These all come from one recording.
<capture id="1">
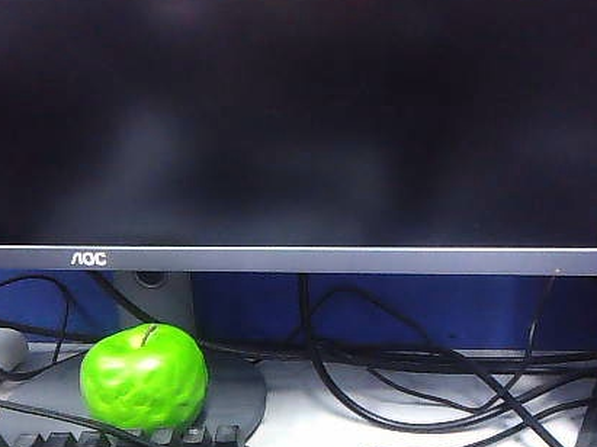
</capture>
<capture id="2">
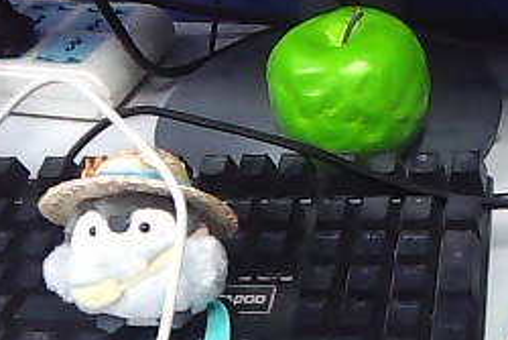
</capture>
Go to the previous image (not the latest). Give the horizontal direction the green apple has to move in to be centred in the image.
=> right
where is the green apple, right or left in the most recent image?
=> right
